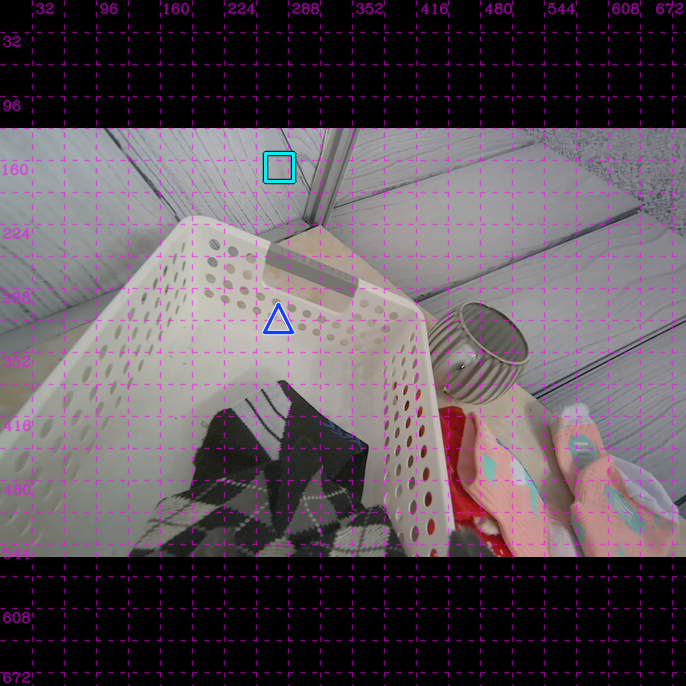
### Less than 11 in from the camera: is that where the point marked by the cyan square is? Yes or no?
no

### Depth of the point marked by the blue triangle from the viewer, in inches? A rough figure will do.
11 in

